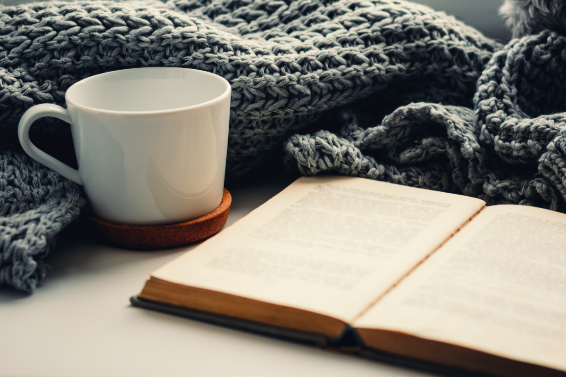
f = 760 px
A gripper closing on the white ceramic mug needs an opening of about 11.3 cm.
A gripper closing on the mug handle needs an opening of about 3.0 cm.
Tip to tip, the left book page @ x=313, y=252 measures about 18.3 cm.
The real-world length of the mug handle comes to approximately 5.1 cm.
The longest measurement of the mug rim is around 9.1 cm.
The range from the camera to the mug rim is 39.2 cm.
